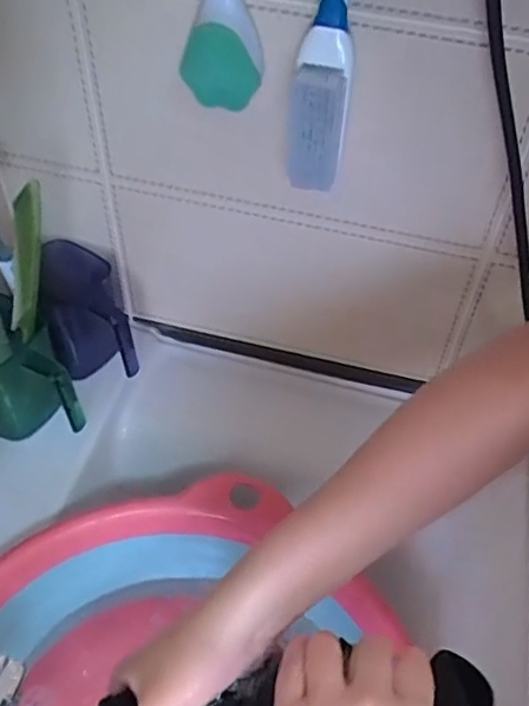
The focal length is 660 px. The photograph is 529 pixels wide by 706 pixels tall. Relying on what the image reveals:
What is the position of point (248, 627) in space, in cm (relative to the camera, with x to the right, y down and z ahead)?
(-0.8, 13.7, 32.1)

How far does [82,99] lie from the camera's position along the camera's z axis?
49.0 centimetres

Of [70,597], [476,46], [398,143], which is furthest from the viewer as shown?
[70,597]

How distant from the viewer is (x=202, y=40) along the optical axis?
404mm

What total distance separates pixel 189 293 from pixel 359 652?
37.1 cm

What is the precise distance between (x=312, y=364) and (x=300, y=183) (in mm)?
219

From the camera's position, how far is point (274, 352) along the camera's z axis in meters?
0.630

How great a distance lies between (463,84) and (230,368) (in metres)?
0.341

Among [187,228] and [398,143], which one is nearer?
[398,143]

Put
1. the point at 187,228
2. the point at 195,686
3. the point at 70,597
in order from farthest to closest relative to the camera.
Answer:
the point at 187,228 > the point at 70,597 > the point at 195,686

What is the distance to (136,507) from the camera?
48.9 centimetres

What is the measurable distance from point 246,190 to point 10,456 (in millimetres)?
297

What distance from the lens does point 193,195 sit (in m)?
0.524

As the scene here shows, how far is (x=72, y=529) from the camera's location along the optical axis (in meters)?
0.480

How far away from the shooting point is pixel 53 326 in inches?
23.21

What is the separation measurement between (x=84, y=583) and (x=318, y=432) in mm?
242

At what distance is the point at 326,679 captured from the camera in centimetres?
29.2

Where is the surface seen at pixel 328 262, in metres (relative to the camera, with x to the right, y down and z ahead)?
(0.053, -0.072, 0.535)

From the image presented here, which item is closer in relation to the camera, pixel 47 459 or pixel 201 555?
pixel 201 555

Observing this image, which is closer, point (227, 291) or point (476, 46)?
point (476, 46)

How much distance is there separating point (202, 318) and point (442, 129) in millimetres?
283

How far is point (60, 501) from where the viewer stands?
22.78 inches

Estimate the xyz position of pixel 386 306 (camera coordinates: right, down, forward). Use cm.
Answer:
(10.3, -3.8, 55.3)
